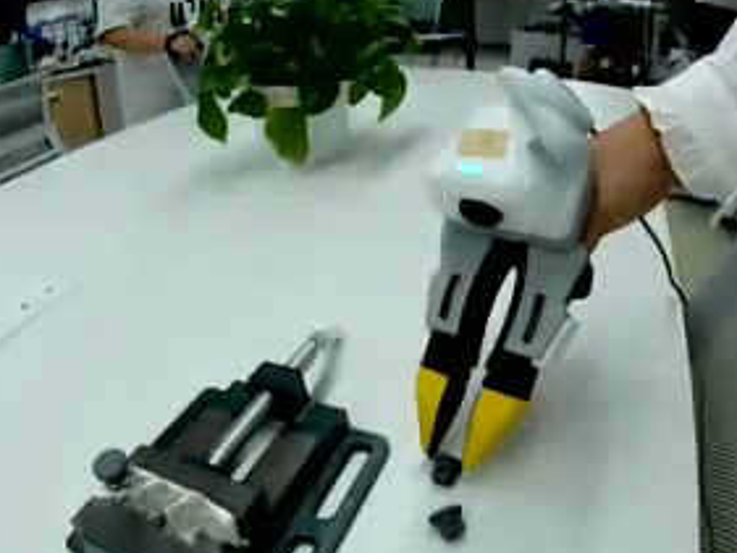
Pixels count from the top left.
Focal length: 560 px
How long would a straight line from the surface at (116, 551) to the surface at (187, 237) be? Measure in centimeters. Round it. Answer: Just about 46 cm.
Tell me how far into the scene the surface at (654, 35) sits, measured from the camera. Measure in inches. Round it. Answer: 158 in, roughly.
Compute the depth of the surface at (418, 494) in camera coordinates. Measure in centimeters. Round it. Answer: Somewhere near 28 cm.
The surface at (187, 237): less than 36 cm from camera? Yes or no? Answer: No.
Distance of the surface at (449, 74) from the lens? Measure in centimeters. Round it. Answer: Around 179 cm.
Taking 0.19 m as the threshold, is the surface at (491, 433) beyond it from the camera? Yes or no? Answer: Yes.
